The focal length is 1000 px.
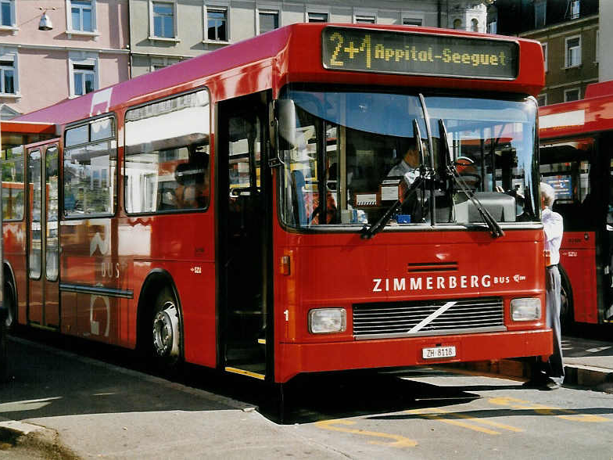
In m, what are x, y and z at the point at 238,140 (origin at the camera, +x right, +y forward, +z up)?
(-0.60, 8.87, 0.80)

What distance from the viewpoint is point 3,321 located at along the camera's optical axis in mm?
10131

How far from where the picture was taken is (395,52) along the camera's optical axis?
8047 mm

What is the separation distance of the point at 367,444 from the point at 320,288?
1.33 m

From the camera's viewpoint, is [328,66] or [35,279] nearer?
[328,66]

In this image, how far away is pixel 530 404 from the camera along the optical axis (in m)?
8.53

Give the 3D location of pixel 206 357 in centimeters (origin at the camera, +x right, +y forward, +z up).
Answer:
(-92, 915, -117)

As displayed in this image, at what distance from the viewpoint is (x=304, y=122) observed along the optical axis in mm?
7719

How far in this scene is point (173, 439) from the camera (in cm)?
708

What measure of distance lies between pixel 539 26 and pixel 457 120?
4335 cm

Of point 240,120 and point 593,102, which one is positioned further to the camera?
point 593,102

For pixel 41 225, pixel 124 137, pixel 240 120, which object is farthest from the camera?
pixel 41 225

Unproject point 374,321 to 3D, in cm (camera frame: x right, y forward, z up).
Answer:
(54, 787, -72)

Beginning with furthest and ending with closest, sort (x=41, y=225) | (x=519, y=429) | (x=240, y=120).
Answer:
(x=41, y=225) > (x=240, y=120) > (x=519, y=429)

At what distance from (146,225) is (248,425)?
11.4 ft

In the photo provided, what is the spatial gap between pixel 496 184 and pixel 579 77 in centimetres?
4173

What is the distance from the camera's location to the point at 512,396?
892cm

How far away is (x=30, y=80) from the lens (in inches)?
1570

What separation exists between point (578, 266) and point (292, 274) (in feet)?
22.1

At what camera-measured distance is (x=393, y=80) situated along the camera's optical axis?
802 cm

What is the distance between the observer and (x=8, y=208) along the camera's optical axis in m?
14.4

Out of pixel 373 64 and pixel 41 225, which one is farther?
pixel 41 225

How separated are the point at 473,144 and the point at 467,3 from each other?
135 feet
